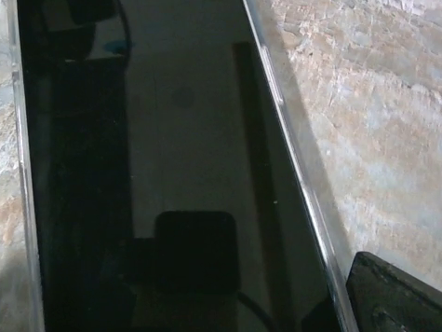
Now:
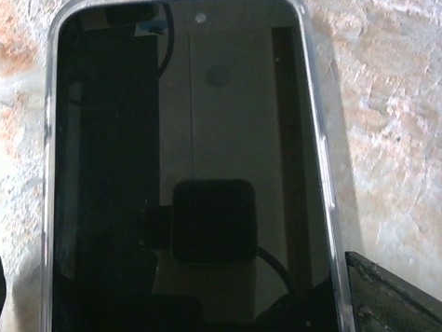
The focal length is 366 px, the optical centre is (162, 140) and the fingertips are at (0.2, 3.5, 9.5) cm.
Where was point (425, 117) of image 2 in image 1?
[333, 36]
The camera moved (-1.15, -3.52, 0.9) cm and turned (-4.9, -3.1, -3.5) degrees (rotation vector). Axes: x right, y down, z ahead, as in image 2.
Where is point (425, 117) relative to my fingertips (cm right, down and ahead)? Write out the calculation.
Match in image 1: (333, 36)
Lens distortion: small
With the camera's turn undone = (333, 36) rotated by (4.9, 3.1, 3.5) degrees = (370, 10)
Disparity in y = 10 − 117 = -107 px
Pixels from centre = 10 − 140 = -130 px
Depth = (focal length × move down − pixels from centre × move ahead) ÷ disparity = (366 × (-3.52) − (-130) × 0.9) ÷ (-107) = (-1288.32 − (-117)) ÷ (-107) = -1171.32 ÷ (-107) = 10.9 cm
Right of the camera ≈ 8.0 cm
Down from the camera ≈ -0.7 cm
From the fingertips = (right, down, depth) − fingertips = (8.0, -0.7, 10.9) − (0.2, 3.5, 9.5) = (7.8, -4.2, 1.4) cm
Between the fingers? no
